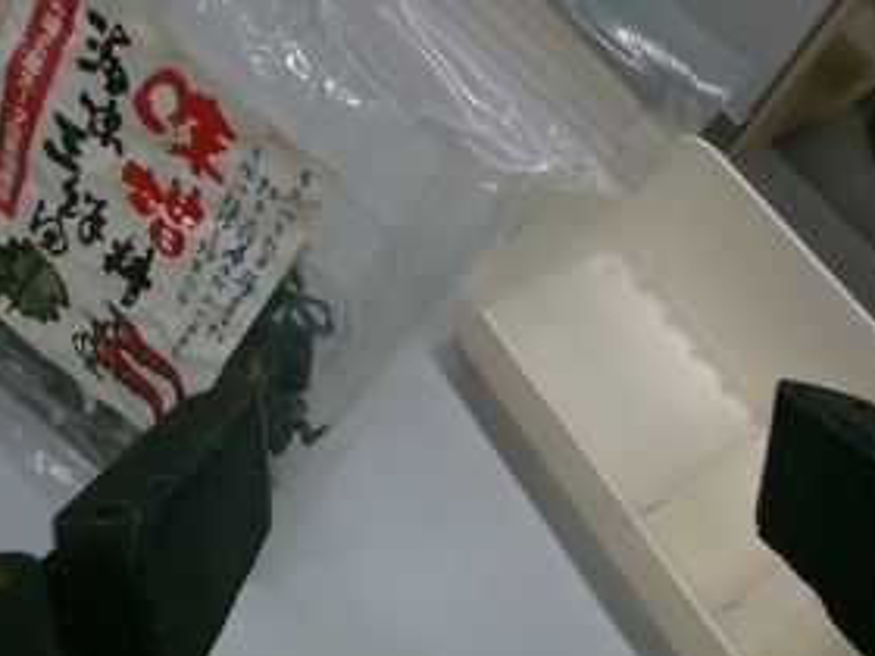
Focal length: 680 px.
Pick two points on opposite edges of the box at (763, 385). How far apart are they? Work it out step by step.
Physical size ≈ 16.0 cm
Opposite edges: (599, 537), (854, 303)
Apparent size = √((854 - 599)² + (537 - 303)²) = 346 px
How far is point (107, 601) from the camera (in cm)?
6.6
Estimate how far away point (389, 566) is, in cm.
29.3
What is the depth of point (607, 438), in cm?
34.7
